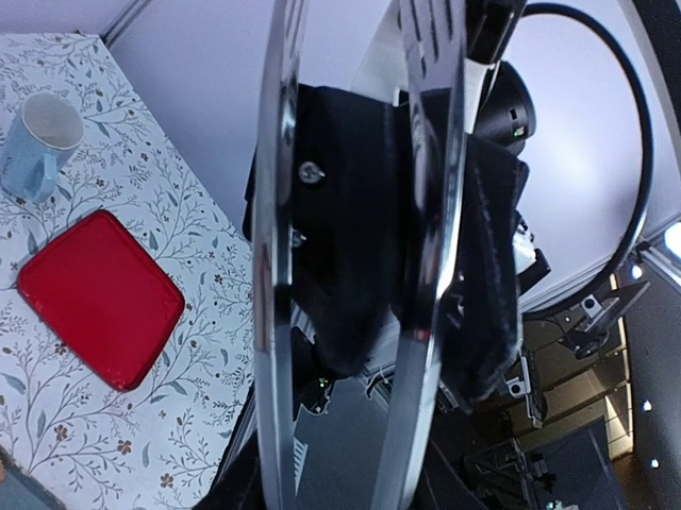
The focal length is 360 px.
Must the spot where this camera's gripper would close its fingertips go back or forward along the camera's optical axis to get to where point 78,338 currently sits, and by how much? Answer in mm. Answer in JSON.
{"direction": "forward", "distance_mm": 220}

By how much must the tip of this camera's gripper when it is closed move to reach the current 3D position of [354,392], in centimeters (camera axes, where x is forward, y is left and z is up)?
(69.1, -3.9, -27.4)

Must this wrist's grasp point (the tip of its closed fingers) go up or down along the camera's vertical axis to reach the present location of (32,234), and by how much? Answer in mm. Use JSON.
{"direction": "up", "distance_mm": 70}

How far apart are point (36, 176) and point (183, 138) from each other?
1.412 ft

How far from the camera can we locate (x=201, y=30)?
589 millimetres

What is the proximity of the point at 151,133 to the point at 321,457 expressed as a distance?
2.182 ft

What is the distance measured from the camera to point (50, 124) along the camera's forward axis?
11.81 inches

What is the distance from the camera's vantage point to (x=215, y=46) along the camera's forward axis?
0.60m

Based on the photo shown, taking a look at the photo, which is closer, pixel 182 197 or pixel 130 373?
pixel 130 373

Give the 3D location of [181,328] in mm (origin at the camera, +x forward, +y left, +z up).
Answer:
(463, 216, -109)

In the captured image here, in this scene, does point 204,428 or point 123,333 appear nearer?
point 123,333

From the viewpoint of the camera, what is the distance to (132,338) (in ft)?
1.25

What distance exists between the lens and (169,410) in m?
0.38

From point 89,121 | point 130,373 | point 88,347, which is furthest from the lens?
point 89,121

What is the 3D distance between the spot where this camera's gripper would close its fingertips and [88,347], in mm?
356

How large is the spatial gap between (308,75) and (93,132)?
1.268 ft

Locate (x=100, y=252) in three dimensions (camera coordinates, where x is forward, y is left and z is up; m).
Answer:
(0.393, 0.300, -0.003)

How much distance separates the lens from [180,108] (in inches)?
25.73

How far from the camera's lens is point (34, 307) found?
0.919ft

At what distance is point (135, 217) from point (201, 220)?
15.3 cm

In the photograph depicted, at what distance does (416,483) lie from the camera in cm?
6.1

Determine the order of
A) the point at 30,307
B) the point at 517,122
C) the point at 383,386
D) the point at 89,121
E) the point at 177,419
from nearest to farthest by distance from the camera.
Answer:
the point at 517,122
the point at 30,307
the point at 177,419
the point at 89,121
the point at 383,386

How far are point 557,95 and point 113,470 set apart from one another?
0.87 meters

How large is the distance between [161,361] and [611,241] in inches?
34.94

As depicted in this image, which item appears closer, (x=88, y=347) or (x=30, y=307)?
(x=30, y=307)

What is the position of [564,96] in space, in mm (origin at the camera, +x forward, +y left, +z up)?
(553, -430, 292)

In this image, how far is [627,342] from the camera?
343.1cm
